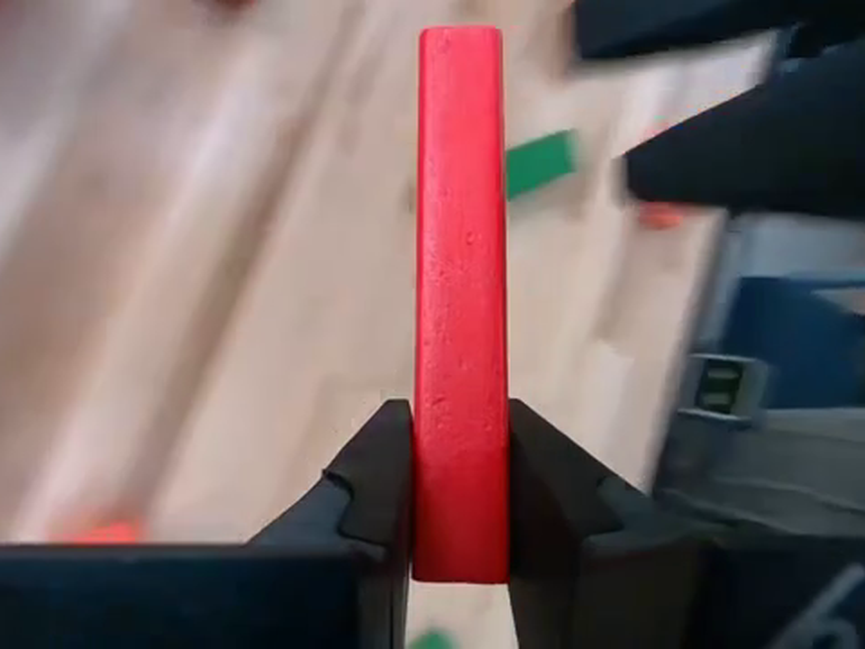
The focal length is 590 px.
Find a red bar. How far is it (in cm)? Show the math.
Pixel: (460, 334)
Endpoints: (418, 305), (505, 305)
Size in pixels = 505 - 418 = 87 px
Physical size ≈ 1.4 cm
Distance from the camera = focal length × physical size / size in pixels = 590 × 1.4 / 87 = 9.5 cm
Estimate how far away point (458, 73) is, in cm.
10.7
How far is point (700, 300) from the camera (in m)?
0.426
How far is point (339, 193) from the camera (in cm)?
26.7
